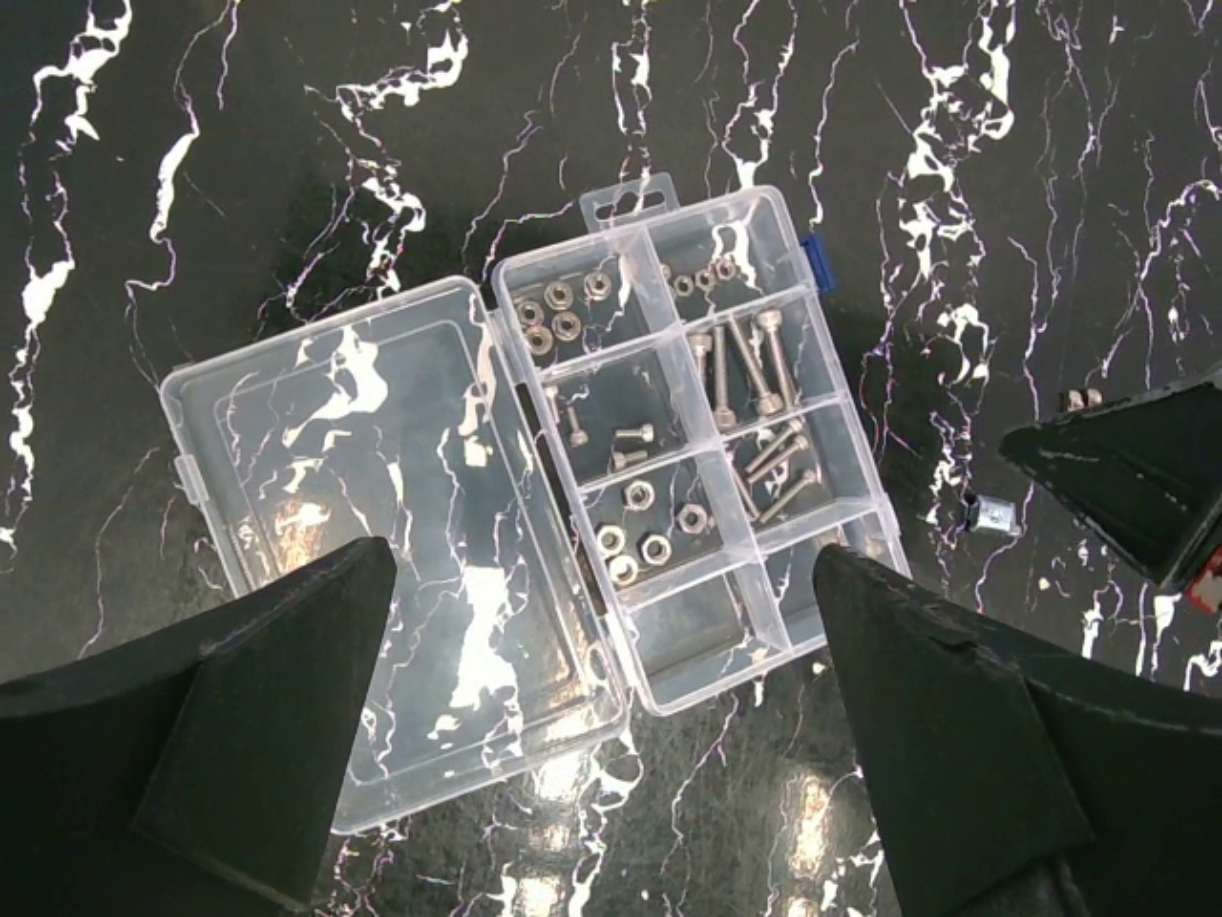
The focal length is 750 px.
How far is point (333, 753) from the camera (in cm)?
11.8
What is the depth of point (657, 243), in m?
0.351
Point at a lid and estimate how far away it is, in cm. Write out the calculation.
Location: (371, 421)
Edges: (308, 324), (476, 786)
Span in the image = √((476 - 308)² + (786 - 324)²) = 492 px
True span ≈ 20.9 cm
Depth = focal length × true span / span in the image = 750 × 20.9 / 492 = 31.9 cm
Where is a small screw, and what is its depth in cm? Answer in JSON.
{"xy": [808, 478], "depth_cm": 36.2}
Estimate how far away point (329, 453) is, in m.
0.318
